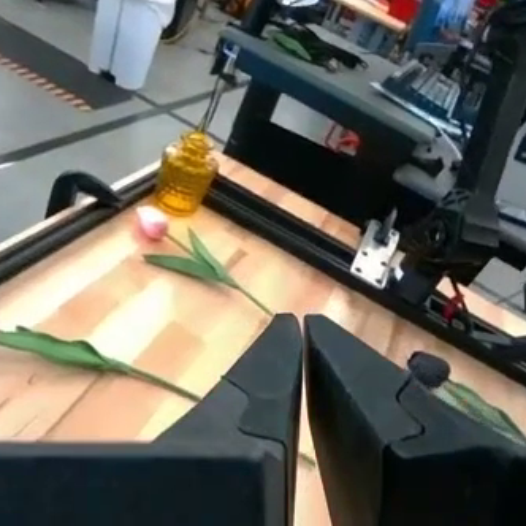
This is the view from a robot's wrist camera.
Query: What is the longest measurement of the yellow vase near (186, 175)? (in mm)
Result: 113 millimeters
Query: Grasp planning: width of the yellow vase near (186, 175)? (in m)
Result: 0.067 meters
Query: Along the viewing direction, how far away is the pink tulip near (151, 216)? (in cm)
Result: 59.8 centimeters
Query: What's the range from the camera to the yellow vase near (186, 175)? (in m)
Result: 0.655 meters
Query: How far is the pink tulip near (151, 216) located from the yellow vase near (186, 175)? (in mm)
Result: 86 millimeters
